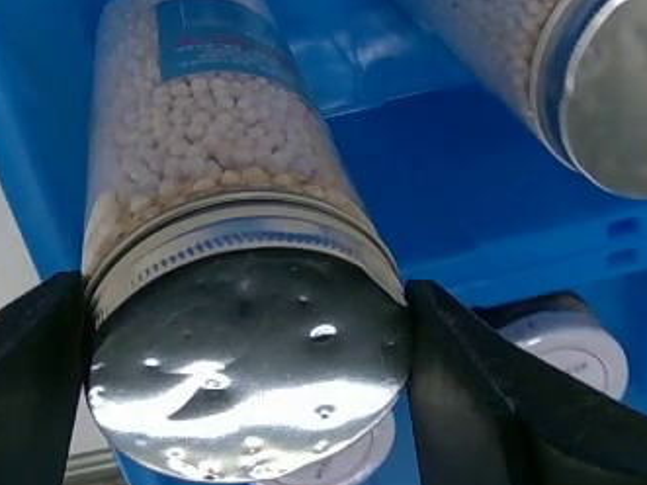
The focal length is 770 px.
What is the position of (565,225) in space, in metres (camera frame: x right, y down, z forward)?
(0.072, -0.005, 0.235)

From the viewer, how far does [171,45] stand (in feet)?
0.589

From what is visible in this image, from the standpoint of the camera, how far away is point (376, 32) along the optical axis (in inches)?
11.85

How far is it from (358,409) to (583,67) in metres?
0.105

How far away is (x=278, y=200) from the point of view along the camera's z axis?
0.421ft

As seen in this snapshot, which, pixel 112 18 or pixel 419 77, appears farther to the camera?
pixel 419 77

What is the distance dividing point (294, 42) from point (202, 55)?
130 millimetres

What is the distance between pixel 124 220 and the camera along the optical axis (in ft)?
0.435

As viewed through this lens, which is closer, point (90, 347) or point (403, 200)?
point (90, 347)

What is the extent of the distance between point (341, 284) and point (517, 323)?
17.5cm

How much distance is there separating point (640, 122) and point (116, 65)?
0.396ft

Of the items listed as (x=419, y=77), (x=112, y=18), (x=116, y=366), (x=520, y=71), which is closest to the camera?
(x=116, y=366)

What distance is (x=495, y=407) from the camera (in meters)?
0.081

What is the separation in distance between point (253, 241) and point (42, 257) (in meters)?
0.108

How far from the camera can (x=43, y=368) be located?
0.101 m

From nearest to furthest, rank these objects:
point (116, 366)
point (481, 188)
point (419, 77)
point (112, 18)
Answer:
point (116, 366) → point (112, 18) → point (481, 188) → point (419, 77)

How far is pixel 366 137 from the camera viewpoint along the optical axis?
0.300m

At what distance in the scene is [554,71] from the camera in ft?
0.541

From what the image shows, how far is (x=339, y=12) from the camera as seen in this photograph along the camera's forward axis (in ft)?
0.965

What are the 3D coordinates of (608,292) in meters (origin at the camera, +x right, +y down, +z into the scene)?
(0.136, 0.023, 0.377)

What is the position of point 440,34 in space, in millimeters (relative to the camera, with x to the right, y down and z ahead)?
(36, -65, 238)

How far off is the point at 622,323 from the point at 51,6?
289 mm

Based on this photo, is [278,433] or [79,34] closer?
[278,433]
